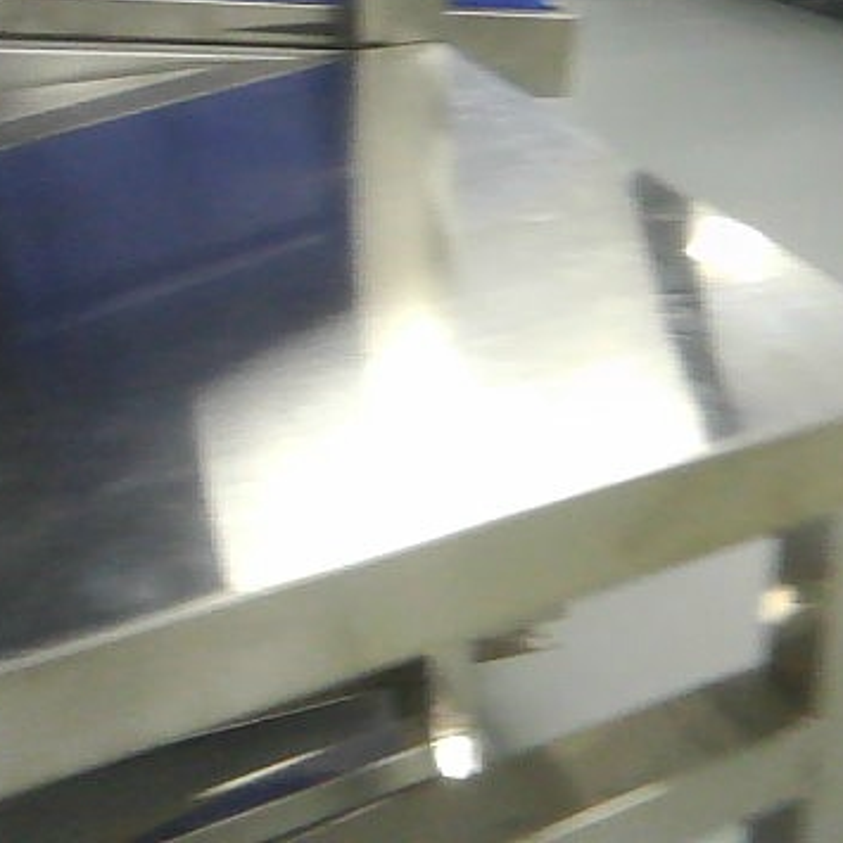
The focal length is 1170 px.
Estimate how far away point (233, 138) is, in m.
0.88
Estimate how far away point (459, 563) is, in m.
0.31
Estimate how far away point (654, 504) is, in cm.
32.8
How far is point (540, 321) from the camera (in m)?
0.43
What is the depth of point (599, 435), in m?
0.36
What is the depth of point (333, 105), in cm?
90.0
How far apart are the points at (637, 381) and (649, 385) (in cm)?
0.5
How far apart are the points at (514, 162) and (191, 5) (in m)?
0.29
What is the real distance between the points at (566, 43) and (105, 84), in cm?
35.4
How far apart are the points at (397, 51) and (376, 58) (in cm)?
3.2
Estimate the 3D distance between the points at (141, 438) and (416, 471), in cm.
9.1
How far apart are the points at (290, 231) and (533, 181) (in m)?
0.21
